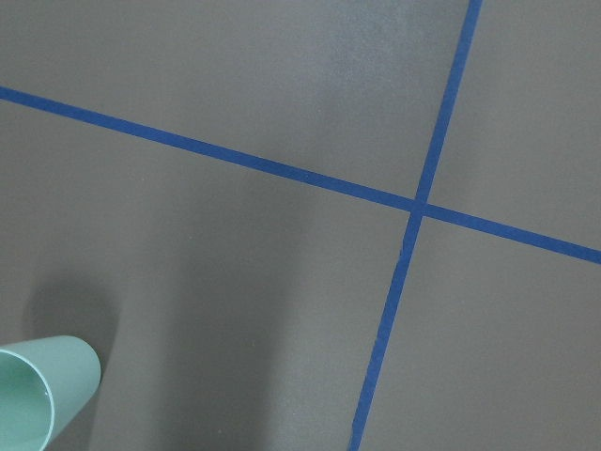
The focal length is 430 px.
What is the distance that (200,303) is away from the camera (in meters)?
0.349

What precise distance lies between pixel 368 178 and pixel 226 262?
13.3 cm

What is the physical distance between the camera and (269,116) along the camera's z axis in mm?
353

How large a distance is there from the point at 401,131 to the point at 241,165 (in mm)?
133

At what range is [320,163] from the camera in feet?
1.153

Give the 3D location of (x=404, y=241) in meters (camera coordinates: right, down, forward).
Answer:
(0.083, 0.014, 0.349)

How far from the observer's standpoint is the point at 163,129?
354mm

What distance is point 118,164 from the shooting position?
1.161 ft

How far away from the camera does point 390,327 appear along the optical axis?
1.137ft

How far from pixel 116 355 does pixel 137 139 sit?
0.176 m

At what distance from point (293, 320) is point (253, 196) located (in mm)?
105

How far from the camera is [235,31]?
356 millimetres

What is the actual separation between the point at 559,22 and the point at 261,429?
409mm

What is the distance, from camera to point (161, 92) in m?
0.355

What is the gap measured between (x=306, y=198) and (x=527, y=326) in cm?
20.4

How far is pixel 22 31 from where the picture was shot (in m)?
0.359

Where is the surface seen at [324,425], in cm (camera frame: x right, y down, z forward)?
(1.9, 16.0, 34.5)

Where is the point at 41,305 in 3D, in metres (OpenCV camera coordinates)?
(-0.210, 0.067, 0.351)
